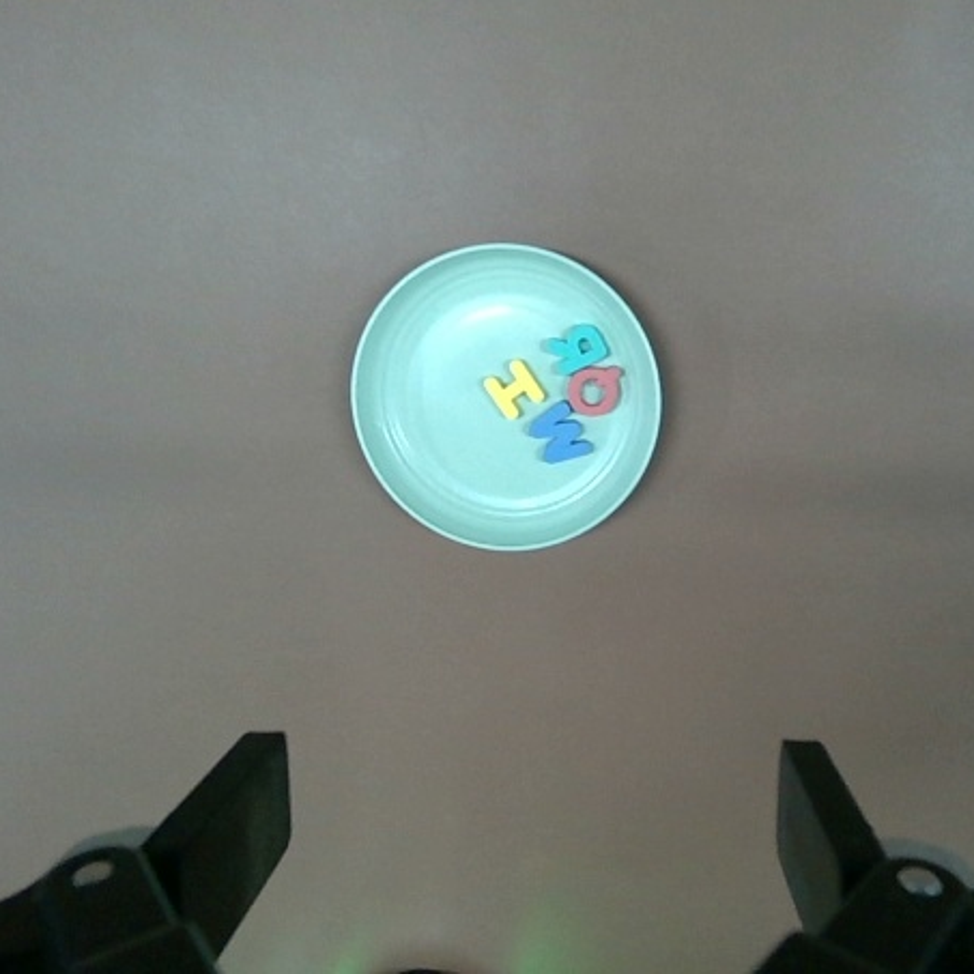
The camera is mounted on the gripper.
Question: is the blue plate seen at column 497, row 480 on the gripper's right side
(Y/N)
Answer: N

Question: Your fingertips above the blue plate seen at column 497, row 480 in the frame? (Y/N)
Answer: N.

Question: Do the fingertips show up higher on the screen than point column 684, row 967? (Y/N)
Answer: Y.

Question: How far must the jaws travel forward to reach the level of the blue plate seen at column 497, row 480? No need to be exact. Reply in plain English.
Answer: The axial distance from the jaws to the blue plate seen at column 497, row 480 is 0.41 m.

